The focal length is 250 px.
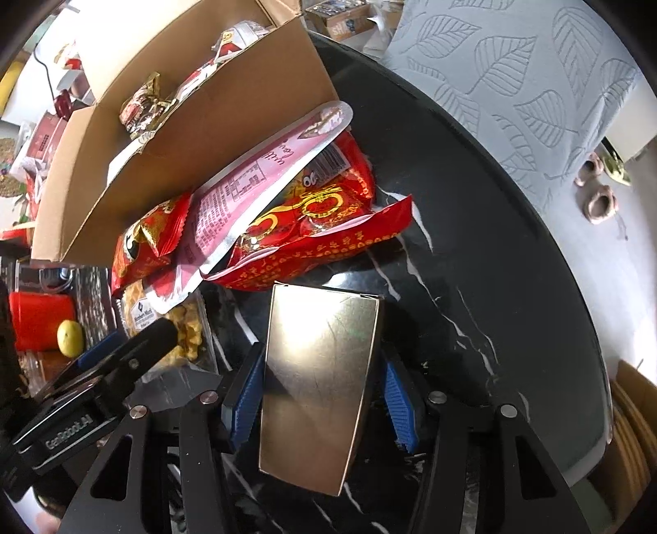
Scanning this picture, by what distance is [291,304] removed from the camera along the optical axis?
9.7 cm

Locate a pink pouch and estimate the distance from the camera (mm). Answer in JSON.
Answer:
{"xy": [246, 193], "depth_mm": 112}

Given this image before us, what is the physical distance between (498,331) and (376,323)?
0.07 meters

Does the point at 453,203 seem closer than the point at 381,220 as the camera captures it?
No

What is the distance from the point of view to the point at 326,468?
8.7 cm

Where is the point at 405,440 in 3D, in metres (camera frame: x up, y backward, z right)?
(-0.052, -0.067, 0.027)

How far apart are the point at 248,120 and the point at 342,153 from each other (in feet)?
0.17

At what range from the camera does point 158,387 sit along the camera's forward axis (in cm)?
18.1

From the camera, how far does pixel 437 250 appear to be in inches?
4.69

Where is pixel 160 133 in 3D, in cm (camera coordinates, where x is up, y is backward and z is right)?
(6.4, -7.9, -7.1)

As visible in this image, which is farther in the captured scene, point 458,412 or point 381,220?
point 381,220

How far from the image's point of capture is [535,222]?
0.335 feet

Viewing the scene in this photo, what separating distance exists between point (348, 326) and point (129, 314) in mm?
179

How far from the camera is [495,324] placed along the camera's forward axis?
0.11 meters

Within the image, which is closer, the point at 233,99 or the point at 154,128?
the point at 233,99

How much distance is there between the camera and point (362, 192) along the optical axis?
0.12 metres

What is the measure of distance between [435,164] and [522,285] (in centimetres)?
8.2

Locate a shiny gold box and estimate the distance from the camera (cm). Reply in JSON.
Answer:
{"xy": [320, 382], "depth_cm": 9.4}

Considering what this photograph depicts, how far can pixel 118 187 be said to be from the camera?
0.305 ft

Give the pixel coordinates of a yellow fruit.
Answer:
[71, 338]
